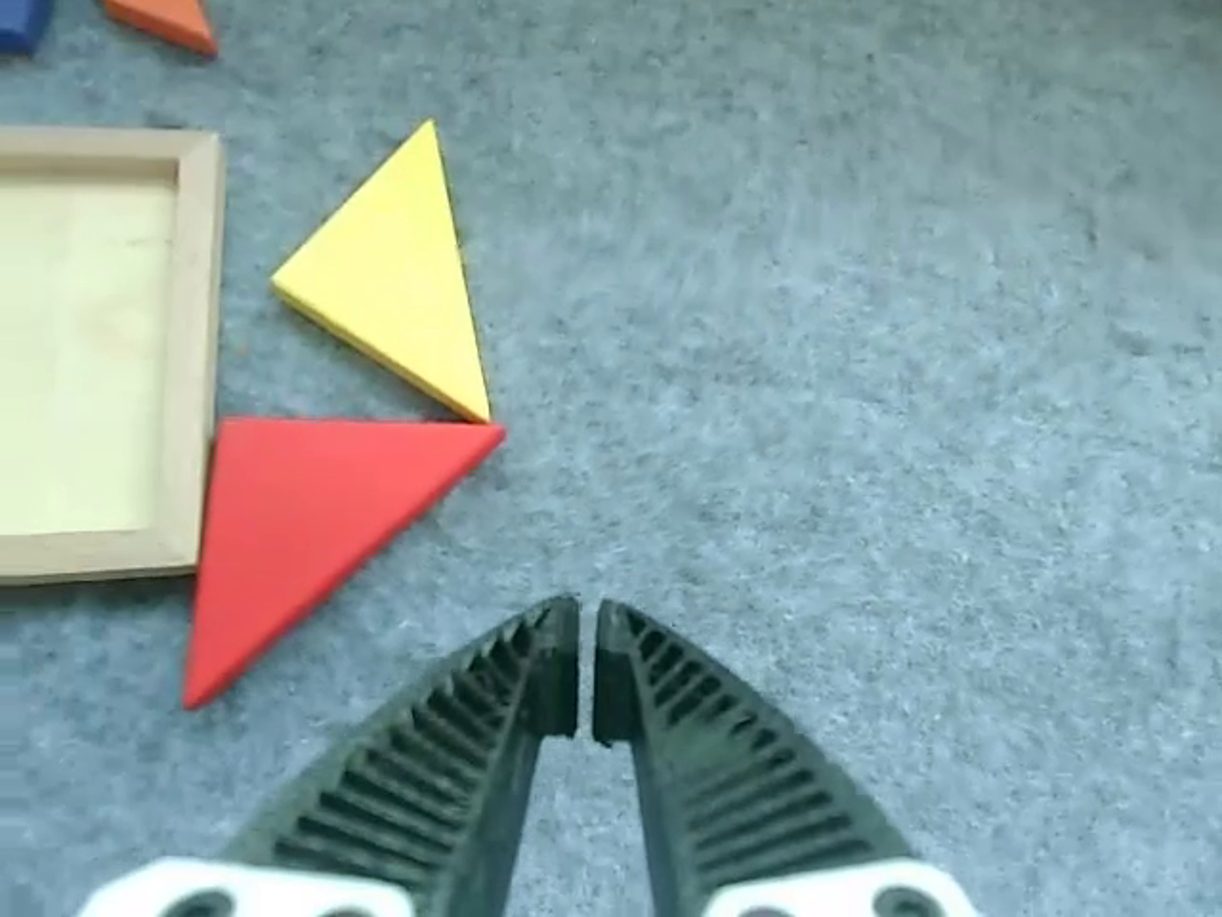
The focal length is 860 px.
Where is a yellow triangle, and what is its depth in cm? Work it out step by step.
Location: (375, 276)
Endpoints: (289, 304), (460, 271)
Size in the image = √((460 − 289)² + (304 − 271)²) = 174 px
Actual size ≈ 4.5 cm
Distance = focal length × actual size ÷ size in the image = 860 × 4.5 ÷ 174 = 22.2 cm
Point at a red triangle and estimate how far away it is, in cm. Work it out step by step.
Location: (308, 495)
Endpoints: (219, 425), (351, 574)
Size in the image = √((351 − 219)² + (574 − 425)²) = 199 px
Actual size ≈ 4.8 cm
Distance = focal length × actual size ÷ size in the image = 860 × 4.8 ÷ 199 = 20.7 cm
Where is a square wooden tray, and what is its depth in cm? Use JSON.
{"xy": [111, 214], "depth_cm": 22.9}
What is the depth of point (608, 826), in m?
0.201
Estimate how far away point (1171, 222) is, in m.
0.293
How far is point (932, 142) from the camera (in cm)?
28.8
